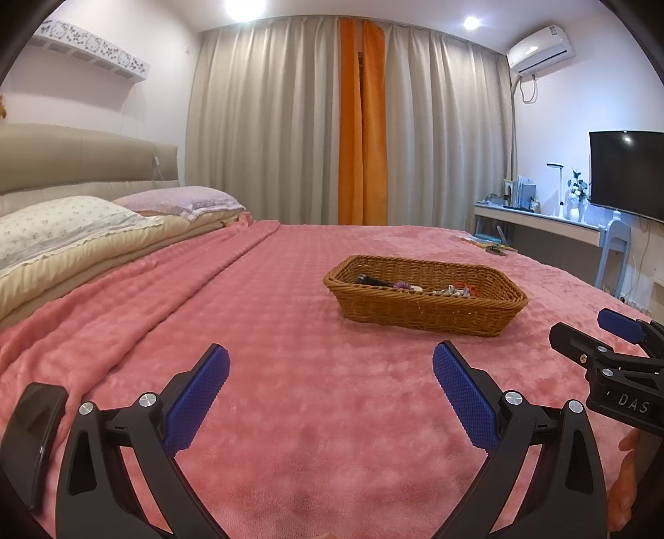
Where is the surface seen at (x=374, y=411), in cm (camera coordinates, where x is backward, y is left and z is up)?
(-19.5, -3.7, -11.7)

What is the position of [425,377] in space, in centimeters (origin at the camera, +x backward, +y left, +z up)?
(-23.6, -9.6, -10.5)

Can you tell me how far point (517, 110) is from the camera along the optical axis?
1.668 meters

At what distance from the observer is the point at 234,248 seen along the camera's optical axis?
759 mm

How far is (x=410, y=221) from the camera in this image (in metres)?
2.107

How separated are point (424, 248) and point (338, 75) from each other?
1.822 metres

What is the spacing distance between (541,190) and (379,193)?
5.040 feet

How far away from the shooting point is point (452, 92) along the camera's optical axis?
5.673 feet

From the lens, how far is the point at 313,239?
1017 millimetres

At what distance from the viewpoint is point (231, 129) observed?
183.7cm

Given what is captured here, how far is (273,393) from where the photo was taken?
0.706 ft

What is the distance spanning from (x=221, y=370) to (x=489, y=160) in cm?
266.3

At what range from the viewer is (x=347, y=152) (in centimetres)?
192.5

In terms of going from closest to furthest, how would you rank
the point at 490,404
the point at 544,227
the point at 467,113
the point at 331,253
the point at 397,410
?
the point at 490,404, the point at 397,410, the point at 331,253, the point at 544,227, the point at 467,113

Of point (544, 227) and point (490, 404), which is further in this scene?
point (544, 227)

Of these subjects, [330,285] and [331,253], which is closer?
[330,285]

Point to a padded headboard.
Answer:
(84, 157)

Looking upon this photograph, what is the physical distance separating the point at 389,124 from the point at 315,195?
92.5cm
